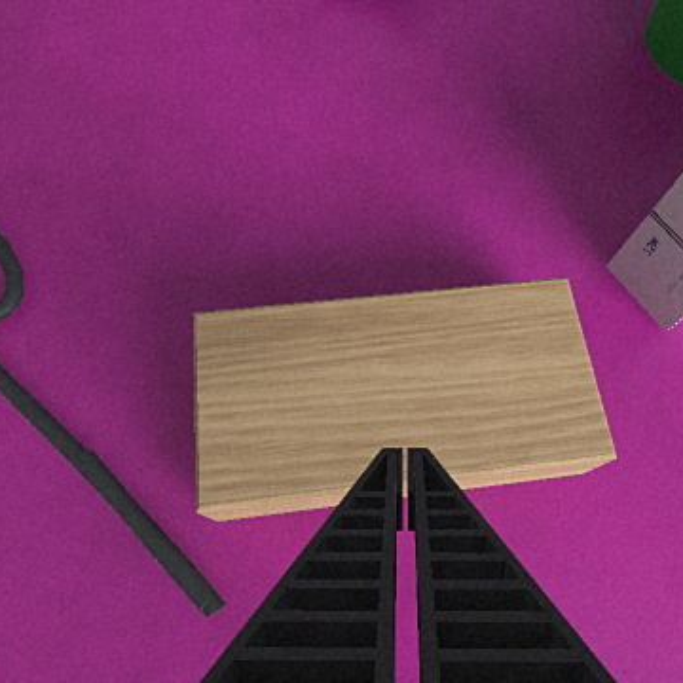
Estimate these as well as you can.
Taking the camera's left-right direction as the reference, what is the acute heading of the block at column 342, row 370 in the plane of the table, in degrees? 6
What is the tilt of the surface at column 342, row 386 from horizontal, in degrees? 0
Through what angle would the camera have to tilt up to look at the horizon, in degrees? 68
